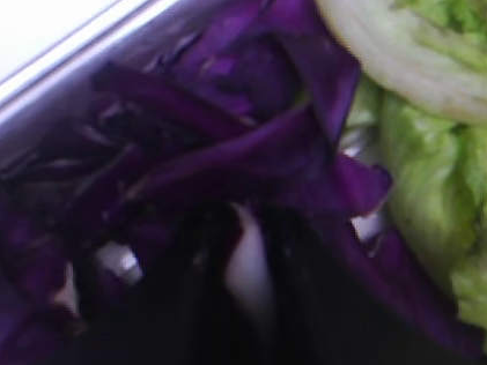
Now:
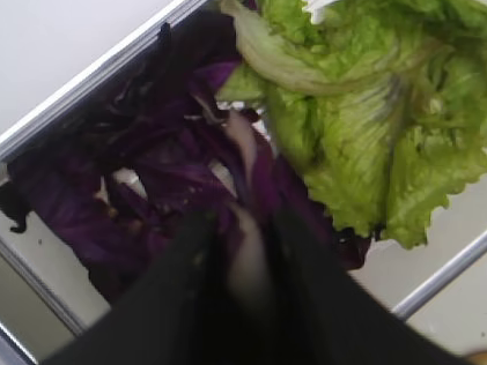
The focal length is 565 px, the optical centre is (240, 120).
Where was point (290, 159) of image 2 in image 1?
[414, 242]
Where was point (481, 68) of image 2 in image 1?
out of view
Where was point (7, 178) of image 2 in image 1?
out of view
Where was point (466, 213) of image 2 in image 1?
out of view
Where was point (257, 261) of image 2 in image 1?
moved
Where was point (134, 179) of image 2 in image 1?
[130, 263]
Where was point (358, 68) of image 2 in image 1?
out of view
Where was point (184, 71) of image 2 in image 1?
[235, 66]
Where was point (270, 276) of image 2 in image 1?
on the gripper
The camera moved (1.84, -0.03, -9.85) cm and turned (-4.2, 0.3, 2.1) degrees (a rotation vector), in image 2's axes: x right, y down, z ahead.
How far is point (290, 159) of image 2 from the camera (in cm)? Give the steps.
Same point in image 1: (414, 242)
Lens distortion: small
With the camera's turn undone = (414, 242) rotated by (4.2, -0.3, -2.1) degrees = (412, 193)
Disparity in x = 412 − 290 = 122 px
Pixels from centre = 412 − 240 = 172 px
Depth = (focal length × move right − pixels from centre × move ahead) ÷ disparity = (565 × 1.84 − 172 × (-9.85)) ÷ 122 = (1039.6 − (-1694.2)) ÷ 122 = 2733.8 ÷ 122 = 22.4 cm
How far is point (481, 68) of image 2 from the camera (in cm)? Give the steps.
Same point in image 1: out of view, so can't triangulate
Depth by eye ≈ 21.8 cm
